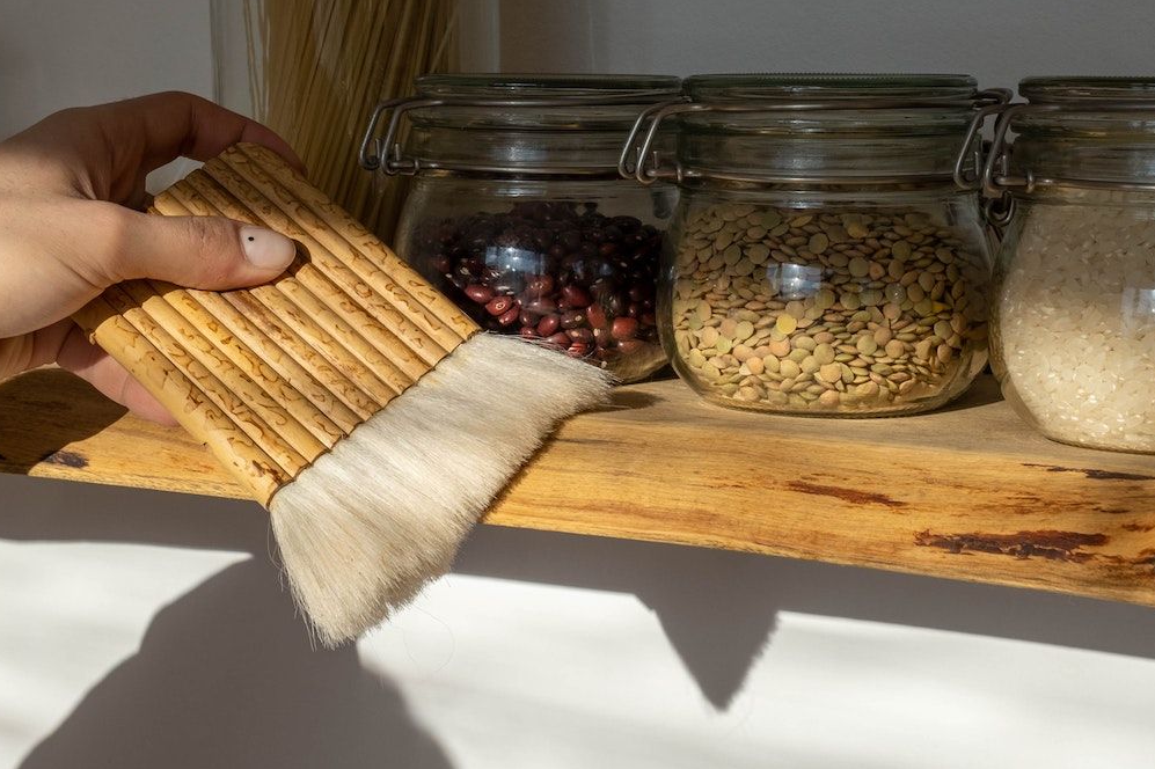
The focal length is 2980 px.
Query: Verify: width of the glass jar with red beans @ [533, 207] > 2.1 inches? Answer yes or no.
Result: Yes
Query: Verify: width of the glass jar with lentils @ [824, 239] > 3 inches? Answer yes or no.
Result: Yes
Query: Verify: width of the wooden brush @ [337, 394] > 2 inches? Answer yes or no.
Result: Yes
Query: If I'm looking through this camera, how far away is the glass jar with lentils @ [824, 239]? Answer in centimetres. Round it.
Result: About 101 centimetres from the camera.
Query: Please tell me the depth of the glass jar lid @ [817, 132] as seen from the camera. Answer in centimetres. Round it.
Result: I'd estimate 102 centimetres.
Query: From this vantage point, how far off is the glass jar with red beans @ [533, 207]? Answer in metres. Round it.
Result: It's about 1.08 metres away.
